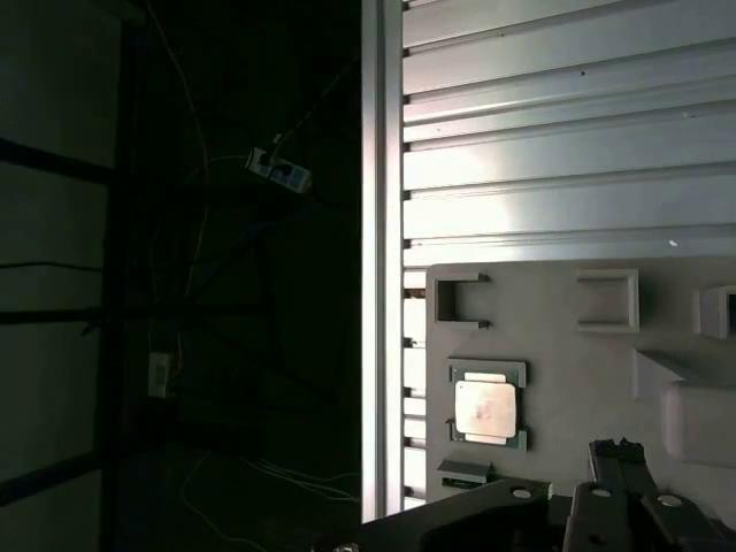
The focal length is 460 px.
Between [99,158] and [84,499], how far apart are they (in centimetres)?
104.5

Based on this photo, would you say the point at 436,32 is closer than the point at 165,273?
Yes

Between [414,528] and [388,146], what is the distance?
29.7cm

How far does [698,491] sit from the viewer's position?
0.881ft

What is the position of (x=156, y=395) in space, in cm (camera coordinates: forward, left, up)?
(141.5, 65.2, -34.4)

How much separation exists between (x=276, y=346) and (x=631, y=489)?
3.914 feet

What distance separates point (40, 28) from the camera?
1214mm

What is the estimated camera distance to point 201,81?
138.1cm

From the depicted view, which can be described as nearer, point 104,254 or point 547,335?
point 547,335

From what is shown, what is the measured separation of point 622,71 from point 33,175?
1.403m

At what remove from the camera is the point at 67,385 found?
1.308 metres

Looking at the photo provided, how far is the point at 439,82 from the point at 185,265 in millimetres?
1215

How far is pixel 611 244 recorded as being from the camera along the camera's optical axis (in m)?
0.294

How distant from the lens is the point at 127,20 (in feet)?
4.760

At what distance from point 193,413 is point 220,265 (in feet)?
1.480

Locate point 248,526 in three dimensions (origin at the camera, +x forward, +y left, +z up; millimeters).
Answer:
(1282, 332, -684)

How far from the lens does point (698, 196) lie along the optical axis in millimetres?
277

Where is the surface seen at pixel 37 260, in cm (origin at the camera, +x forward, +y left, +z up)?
(122.9, 89.5, 6.6)

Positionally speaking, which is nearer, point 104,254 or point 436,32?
point 436,32

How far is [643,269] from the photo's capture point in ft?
0.934

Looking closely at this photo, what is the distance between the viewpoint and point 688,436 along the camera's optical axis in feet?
0.544
